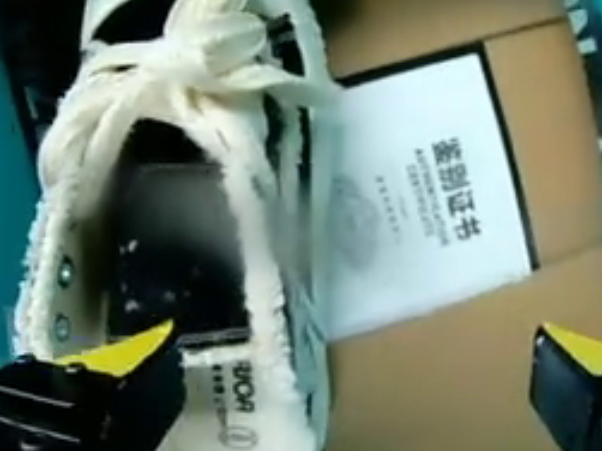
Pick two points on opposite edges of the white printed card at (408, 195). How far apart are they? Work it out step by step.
Actual size ≈ 11.1 cm
Edge pixels: (379, 76), (437, 309)
Size in pixels = √((437 − 379)² + (309 − 76)²) = 240 px
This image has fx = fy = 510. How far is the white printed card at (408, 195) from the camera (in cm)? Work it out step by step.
Distance = focal length × actual size / size in pixels = 510 × 11.1 / 240 = 23.6 cm
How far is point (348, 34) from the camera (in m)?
0.221
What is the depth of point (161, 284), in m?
0.149
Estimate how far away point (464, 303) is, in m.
0.231
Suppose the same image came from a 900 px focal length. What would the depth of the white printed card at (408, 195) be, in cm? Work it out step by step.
Distance = focal length × actual size / size in pixels = 900 × 11.1 / 240 = 41.6 cm
